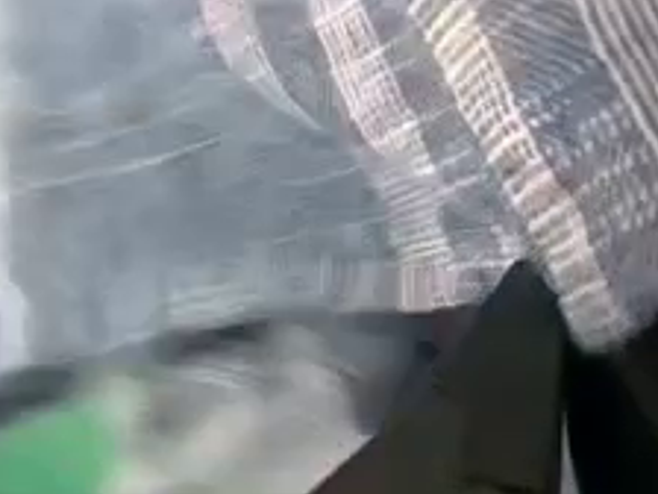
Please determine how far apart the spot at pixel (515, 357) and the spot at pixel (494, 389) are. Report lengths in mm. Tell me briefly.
About 6mm, straight-line.
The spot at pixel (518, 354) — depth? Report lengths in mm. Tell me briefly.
About 76mm.
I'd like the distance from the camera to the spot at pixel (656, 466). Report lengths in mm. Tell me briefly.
Roughly 66mm from the viewpoint.
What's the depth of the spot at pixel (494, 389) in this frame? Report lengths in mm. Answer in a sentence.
It's about 70mm away.
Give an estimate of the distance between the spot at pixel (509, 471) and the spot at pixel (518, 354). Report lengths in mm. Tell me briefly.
Close to 17mm.
